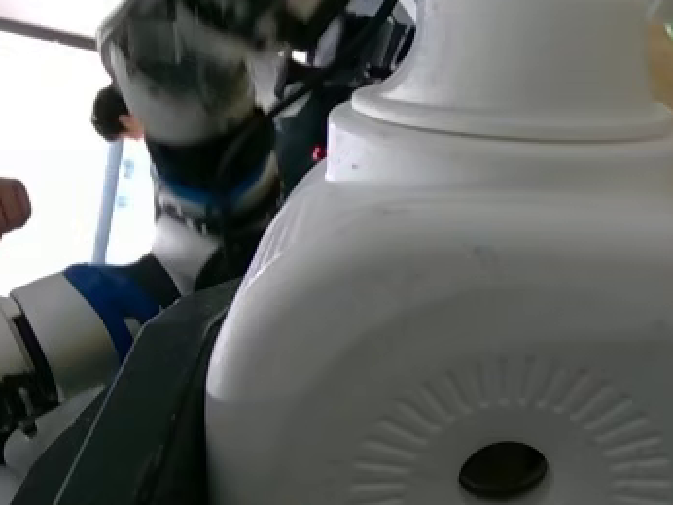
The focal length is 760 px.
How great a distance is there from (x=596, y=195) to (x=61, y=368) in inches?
13.90

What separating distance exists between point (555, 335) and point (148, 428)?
35mm

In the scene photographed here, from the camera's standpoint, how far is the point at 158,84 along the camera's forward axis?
32.8 cm

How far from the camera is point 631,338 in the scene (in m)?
0.061

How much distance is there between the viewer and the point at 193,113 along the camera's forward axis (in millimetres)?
347

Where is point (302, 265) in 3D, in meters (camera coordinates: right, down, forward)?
(-0.003, 0.001, 0.064)

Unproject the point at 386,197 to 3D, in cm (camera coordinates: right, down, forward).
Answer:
(0.4, -0.5, 6.6)

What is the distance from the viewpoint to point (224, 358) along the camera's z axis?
6.7 cm

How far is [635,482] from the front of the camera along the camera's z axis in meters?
0.066

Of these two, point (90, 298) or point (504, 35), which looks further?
point (90, 298)

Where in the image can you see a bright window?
(8, 136)

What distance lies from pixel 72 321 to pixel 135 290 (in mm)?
36

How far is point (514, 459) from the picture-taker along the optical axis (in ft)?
0.230

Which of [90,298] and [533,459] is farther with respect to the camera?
[90,298]

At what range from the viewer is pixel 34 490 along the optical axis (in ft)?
0.212

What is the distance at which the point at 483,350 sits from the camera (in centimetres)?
6.3
